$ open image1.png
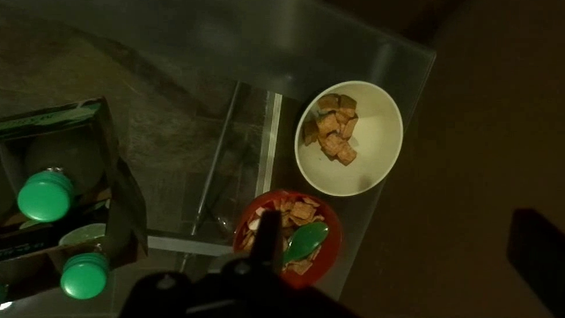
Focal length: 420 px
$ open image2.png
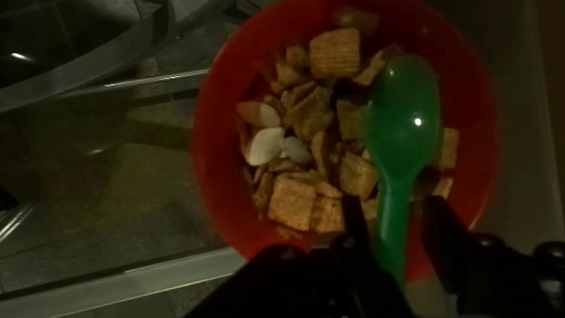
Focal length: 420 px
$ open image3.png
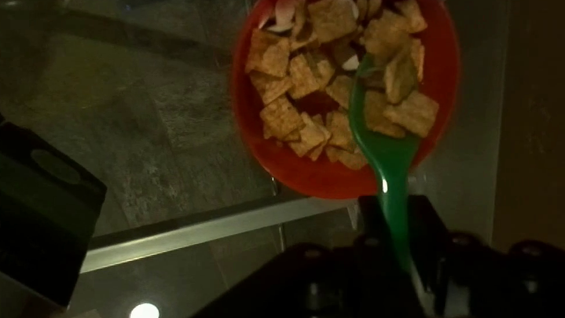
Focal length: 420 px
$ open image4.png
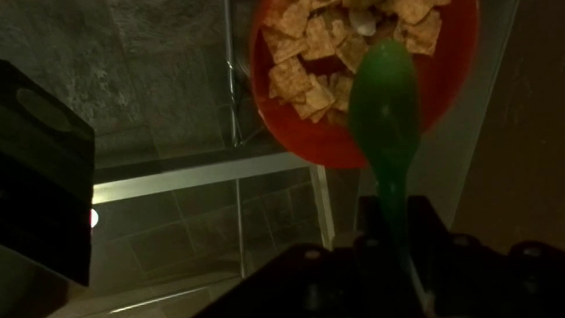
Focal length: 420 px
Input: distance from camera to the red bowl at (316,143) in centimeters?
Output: 24 cm.
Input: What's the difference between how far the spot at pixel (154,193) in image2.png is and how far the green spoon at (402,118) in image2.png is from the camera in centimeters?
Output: 81 cm.
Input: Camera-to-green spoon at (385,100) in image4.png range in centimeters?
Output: 16 cm.
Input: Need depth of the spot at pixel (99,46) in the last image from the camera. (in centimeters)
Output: 95 cm.
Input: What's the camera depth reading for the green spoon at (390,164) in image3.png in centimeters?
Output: 17 cm.
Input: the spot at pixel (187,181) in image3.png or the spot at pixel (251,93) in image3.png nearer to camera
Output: The spot at pixel (251,93) in image3.png.
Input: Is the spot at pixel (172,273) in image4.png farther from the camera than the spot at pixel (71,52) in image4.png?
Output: Yes.
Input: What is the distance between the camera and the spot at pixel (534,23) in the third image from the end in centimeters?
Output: 20 cm.
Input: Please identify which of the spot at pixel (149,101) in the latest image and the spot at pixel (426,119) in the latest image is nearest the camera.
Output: The spot at pixel (426,119) in the latest image.
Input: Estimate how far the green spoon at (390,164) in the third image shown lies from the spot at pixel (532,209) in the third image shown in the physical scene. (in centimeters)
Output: 28 cm.
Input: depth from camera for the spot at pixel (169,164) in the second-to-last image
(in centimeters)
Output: 105 cm.
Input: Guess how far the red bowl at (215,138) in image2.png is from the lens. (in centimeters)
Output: 17 cm.
